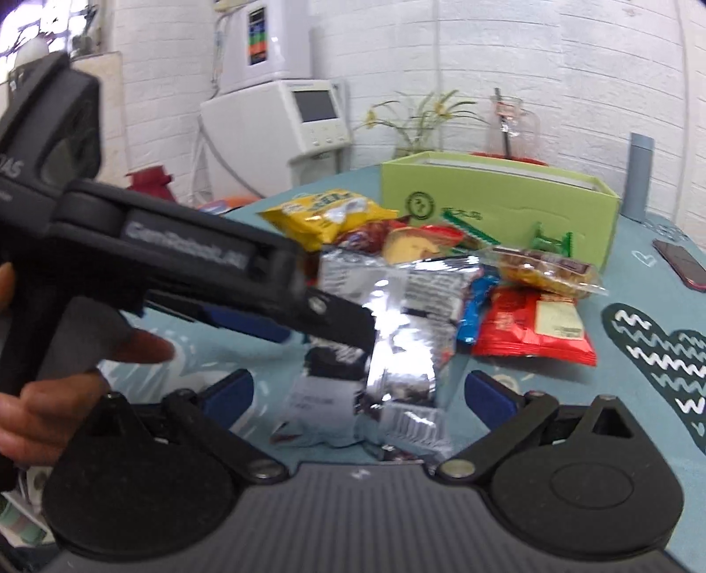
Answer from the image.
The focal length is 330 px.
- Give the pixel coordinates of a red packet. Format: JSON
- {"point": [534, 325]}
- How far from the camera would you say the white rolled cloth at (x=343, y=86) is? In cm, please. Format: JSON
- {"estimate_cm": null}
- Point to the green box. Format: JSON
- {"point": [497, 208]}
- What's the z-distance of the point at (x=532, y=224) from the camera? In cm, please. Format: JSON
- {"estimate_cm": 32.2}
